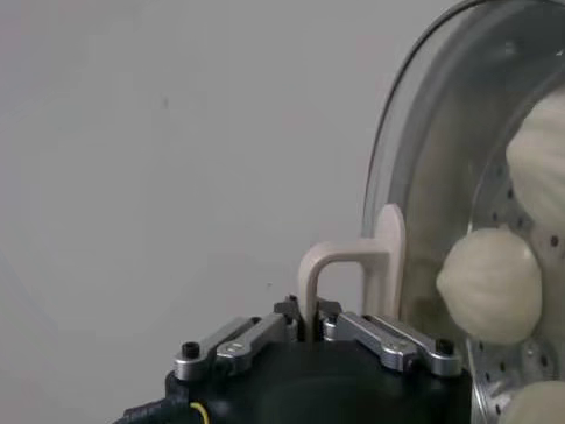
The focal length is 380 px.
Is distance camera to the point at (135, 305) smaller than 10in? True or false? false
Identify whichever of the point at (358, 219) and the point at (496, 274) lies farther from the camera. the point at (358, 219)
Is the point at (5, 388) more distant from the camera than 50in? True or false? false
How much greater is the camera distance to the point at (277, 153) than to the point at (525, 373)? 9.5in
Depth of the point at (55, 377) from the viewer? 19.4in
what's the real distance the point at (525, 373) to the point at (135, 305) 16.8in
